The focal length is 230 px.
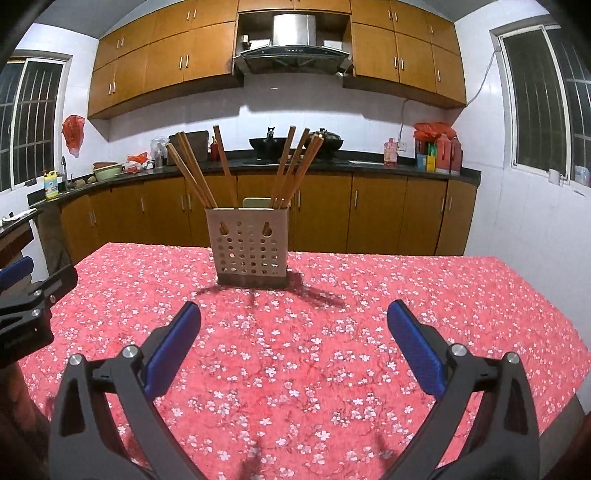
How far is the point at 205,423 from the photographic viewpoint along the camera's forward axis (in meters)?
0.154

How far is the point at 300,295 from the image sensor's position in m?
0.371

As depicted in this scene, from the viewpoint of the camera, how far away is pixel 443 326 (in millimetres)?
277

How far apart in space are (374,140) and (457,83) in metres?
1.059

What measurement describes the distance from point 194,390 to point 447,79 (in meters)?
2.378

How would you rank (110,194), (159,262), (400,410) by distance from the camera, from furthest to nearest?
(110,194) → (159,262) → (400,410)

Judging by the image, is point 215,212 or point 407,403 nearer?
point 407,403

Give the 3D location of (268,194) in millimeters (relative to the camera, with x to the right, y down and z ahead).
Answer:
(-169, -299, 1451)

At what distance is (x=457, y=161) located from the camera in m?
1.541

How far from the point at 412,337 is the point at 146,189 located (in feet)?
5.899

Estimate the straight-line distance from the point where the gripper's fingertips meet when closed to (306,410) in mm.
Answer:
143

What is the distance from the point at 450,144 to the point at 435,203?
59.5cm

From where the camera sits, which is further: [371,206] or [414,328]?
[371,206]

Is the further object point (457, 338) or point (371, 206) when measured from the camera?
point (371, 206)

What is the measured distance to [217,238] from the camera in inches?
14.04

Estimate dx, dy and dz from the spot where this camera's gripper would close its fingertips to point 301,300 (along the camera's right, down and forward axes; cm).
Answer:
(1.1, 5.9, 22.8)

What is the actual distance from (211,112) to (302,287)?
6.447ft

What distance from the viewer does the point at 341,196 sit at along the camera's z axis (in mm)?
1465

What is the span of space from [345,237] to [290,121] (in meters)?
1.097

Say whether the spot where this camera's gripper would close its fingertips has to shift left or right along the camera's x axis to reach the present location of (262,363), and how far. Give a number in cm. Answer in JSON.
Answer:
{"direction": "left", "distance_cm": 4.0}

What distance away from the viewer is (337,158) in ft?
5.838

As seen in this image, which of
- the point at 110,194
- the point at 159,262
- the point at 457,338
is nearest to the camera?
the point at 457,338

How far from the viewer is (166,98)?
5.141 ft

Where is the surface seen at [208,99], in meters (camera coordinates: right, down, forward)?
(-0.780, -1.288, 1.664)

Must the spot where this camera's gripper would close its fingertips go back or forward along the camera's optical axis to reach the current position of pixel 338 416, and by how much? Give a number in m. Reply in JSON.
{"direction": "forward", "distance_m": 0.043}

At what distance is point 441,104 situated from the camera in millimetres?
1544

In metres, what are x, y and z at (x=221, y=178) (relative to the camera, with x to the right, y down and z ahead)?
(-0.478, -0.406, 1.398)
